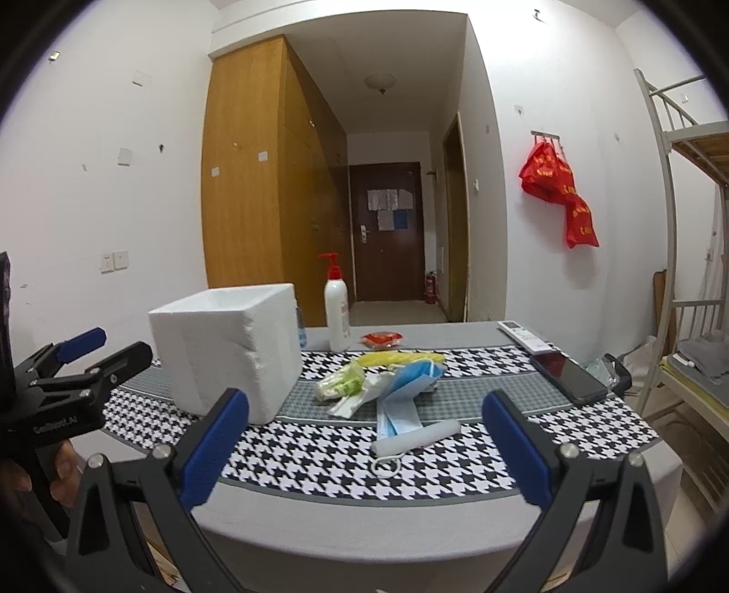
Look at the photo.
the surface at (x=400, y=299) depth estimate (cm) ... 414.6
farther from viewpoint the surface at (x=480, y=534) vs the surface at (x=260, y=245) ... surface at (x=260, y=245)
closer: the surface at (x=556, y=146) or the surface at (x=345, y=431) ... surface at (x=345, y=431)
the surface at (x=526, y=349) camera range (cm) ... 49.5
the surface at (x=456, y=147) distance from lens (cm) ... 243.4
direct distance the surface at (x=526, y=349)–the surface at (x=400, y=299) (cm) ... 366.3
